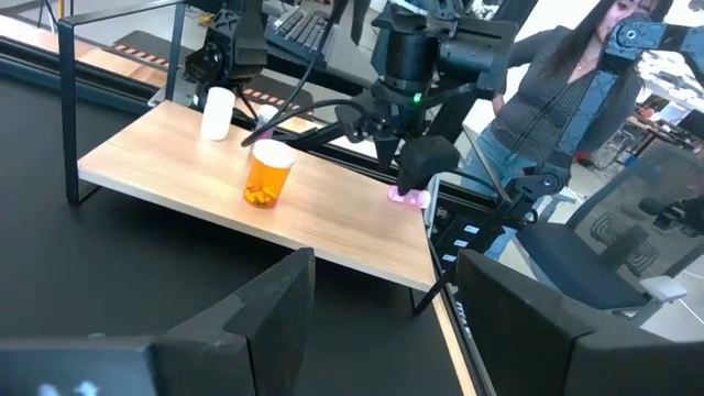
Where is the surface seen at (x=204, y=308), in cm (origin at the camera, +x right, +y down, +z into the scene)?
(-13.7, 9.7, 32.1)

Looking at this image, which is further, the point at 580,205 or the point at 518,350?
the point at 580,205

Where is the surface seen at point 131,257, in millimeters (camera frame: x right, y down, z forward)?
(-209, 53, 331)

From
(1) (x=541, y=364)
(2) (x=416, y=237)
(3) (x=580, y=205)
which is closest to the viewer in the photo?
(1) (x=541, y=364)

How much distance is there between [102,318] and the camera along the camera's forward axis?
0.916 ft

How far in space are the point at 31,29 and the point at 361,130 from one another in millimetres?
574

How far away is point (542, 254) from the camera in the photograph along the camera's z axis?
5.239ft

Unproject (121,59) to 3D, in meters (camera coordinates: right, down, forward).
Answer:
(-0.403, -0.244, 0.608)

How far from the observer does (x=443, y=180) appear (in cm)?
69.4

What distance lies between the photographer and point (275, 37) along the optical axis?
0.800 metres

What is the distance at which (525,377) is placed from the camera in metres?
0.071

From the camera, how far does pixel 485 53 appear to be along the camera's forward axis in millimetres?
349

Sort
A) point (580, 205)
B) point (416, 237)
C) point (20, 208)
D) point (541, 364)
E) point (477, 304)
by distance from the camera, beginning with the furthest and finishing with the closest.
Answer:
point (580, 205), point (416, 237), point (20, 208), point (477, 304), point (541, 364)

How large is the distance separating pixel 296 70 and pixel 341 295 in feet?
2.030

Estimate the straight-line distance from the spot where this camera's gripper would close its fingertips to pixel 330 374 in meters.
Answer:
0.255

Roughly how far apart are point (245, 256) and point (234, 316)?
0.341 meters

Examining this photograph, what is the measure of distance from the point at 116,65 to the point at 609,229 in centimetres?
203.1

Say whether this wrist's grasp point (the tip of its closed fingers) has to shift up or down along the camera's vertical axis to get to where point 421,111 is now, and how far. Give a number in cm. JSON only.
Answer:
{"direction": "up", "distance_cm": 12.4}

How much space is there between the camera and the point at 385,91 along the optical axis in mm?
410

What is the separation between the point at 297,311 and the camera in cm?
8.5

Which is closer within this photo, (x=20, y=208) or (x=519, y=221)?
(x=20, y=208)

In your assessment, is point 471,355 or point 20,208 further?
point 471,355

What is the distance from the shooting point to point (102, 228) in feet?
1.123

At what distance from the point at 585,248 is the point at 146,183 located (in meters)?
1.977

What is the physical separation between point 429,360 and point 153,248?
0.308 meters

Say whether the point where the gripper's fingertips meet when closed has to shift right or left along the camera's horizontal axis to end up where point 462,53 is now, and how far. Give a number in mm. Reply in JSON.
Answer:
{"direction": "right", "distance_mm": 98}

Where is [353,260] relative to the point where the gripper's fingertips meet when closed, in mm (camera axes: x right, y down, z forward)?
(-12, 45, 281)
